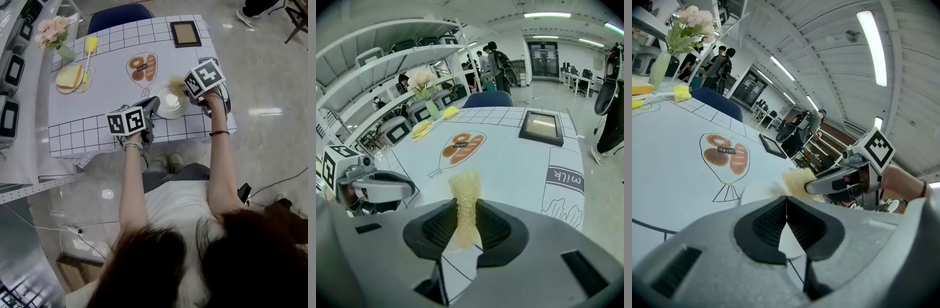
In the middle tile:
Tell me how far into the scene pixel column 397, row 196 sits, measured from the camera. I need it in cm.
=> 11.0 centimeters.
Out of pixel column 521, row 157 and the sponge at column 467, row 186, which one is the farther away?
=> Pixel column 521, row 157.
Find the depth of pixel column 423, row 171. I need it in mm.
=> 244 millimeters.
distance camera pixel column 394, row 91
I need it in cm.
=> 294.1 centimeters.
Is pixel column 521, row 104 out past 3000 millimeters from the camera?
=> No.
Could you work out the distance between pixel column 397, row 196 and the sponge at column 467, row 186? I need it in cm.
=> 11.3 centimeters.
